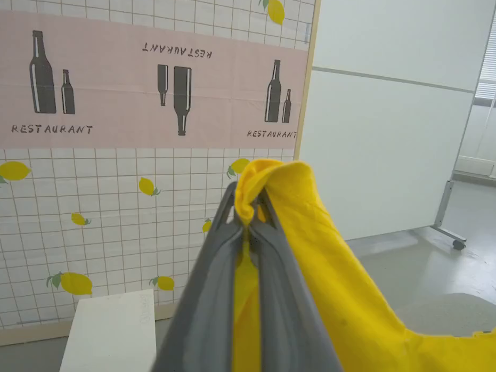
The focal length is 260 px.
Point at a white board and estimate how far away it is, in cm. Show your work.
Pixel: (112, 336)
Edges: (70, 330), (154, 330)
Apparent size = 154 − 70 = 84 px
Actual size ≈ 22.9 cm
Depth = focal length × actual size / apparent size = 260 × 22.9 / 84 = 70.9 cm
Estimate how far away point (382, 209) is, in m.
1.392
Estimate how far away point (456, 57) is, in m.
1.256
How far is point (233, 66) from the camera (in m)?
0.729
